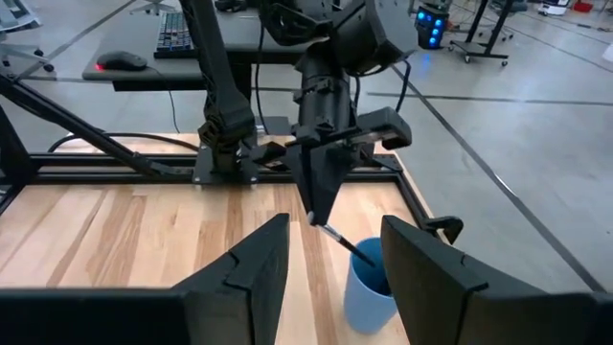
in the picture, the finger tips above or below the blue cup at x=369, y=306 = above
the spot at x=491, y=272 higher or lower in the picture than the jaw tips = lower
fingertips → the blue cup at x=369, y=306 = 30 cm
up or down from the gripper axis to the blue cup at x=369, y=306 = down
